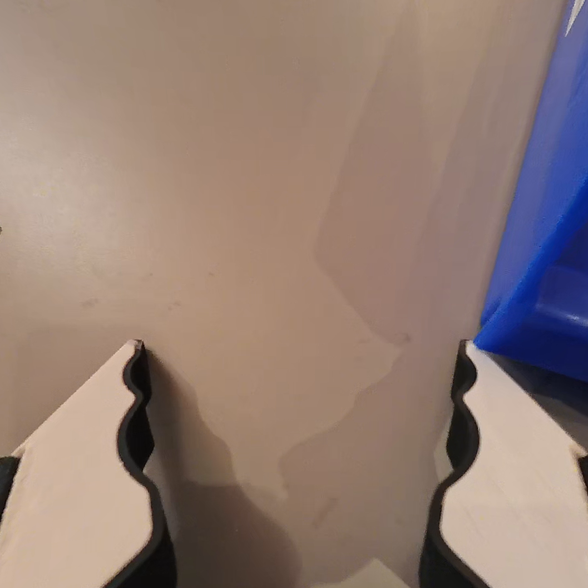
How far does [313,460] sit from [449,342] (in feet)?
0.198

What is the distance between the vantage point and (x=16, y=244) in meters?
0.169

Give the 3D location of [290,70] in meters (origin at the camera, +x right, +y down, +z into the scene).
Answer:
(-0.001, -0.084, 0.200)

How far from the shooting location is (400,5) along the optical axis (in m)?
0.213

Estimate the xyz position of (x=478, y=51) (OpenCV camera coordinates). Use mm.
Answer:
(75, -93, 202)

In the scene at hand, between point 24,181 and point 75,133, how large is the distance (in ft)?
0.088

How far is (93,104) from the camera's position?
0.639 ft

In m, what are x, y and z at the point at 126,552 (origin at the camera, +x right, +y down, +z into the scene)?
(-0.026, 0.040, 0.063)

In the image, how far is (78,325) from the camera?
0.155 metres

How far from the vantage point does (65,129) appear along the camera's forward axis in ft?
0.623

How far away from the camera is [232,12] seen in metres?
0.213

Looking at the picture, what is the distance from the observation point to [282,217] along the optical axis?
0.172m

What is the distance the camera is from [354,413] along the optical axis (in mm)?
140

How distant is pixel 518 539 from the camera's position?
0.209ft
